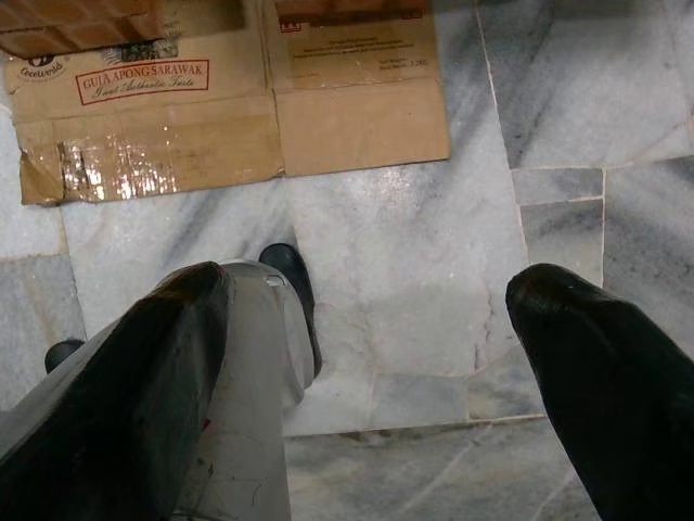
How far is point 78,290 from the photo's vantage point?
0.59 m

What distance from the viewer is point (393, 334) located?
0.61 metres

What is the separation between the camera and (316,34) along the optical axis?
592mm

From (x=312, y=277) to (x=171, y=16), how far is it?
0.40m

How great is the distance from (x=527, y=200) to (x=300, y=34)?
386 millimetres

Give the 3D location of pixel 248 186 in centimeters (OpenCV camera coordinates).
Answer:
(-13.6, -9.4, 59.9)

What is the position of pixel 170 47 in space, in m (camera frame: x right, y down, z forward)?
(-0.239, -0.279, 0.586)

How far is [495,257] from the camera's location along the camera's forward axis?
61.3 centimetres

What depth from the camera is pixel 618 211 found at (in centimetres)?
61.8

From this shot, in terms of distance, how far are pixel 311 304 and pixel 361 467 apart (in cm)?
24.4

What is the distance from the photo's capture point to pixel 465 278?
613mm

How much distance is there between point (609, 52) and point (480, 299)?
39.1 centimetres

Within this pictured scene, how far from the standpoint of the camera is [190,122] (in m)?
0.59

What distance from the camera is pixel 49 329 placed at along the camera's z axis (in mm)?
595

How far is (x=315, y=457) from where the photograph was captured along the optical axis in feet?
2.04

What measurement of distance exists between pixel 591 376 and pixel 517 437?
25.13 inches

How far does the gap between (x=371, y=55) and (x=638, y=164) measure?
40.5 cm

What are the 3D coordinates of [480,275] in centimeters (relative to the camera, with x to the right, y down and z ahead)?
(18.5, 2.8, 61.3)
